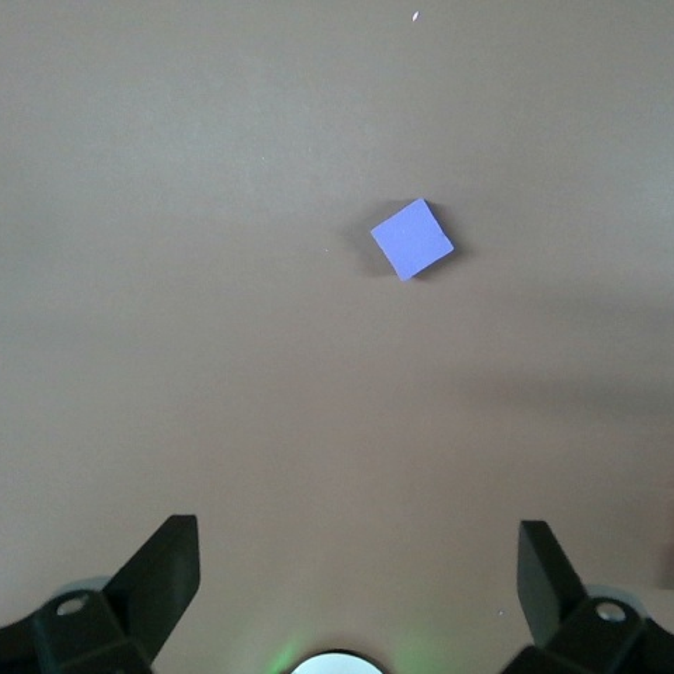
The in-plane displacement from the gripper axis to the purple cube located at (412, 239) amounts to 28 millimetres right and 130 millimetres up.
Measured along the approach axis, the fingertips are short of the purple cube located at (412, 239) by 372 millimetres.
